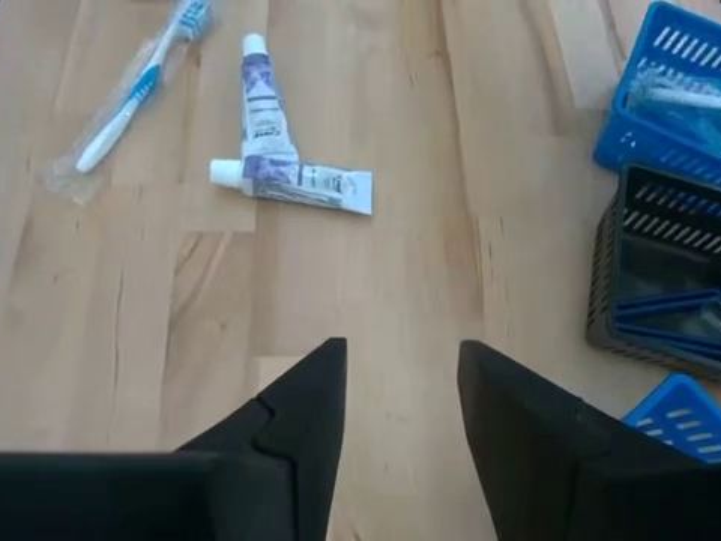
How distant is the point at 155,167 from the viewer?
1.033 ft

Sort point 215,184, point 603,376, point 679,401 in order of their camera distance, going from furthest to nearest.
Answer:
point 215,184
point 603,376
point 679,401

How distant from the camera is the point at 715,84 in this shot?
1.102ft

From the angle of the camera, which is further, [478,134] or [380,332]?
[478,134]

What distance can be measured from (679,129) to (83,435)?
0.41m

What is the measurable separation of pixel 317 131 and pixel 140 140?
0.383ft

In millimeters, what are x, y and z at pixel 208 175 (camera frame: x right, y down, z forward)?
(-98, -61, 315)

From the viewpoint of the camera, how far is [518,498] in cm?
7.5

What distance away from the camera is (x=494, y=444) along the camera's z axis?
0.08 m

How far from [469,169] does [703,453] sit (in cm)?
21.0

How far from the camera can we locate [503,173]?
1.094ft

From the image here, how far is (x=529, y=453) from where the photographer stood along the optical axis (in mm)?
71

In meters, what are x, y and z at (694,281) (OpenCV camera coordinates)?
(0.218, 0.007, 0.312)

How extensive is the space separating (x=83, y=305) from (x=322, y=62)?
0.757 ft

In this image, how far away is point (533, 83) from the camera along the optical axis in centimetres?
36.7

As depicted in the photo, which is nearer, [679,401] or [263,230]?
[679,401]

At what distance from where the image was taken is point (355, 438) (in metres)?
0.26
